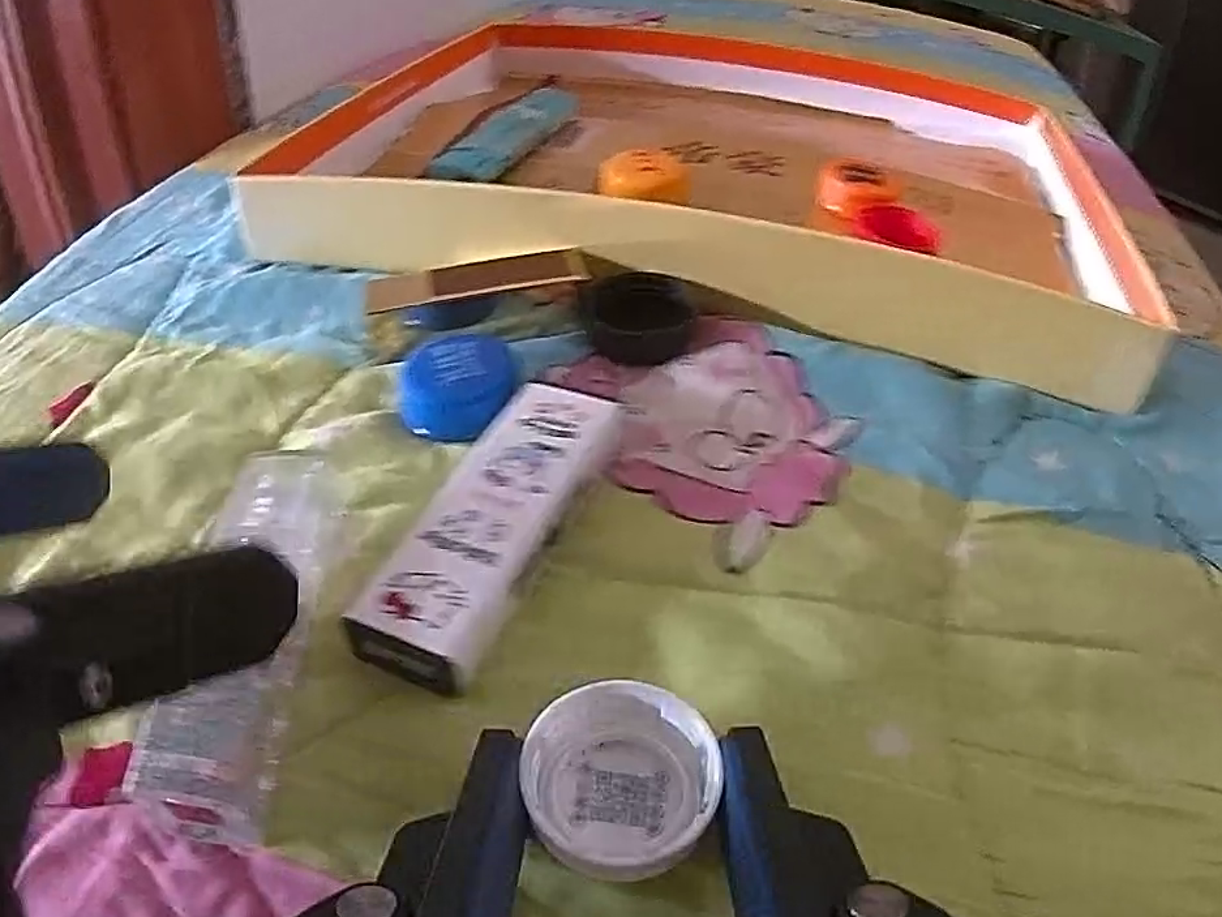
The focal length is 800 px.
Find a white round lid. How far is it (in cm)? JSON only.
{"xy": [622, 780], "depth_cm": 11.6}
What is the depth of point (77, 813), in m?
0.120
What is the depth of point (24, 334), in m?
0.225
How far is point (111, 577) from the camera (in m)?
0.086
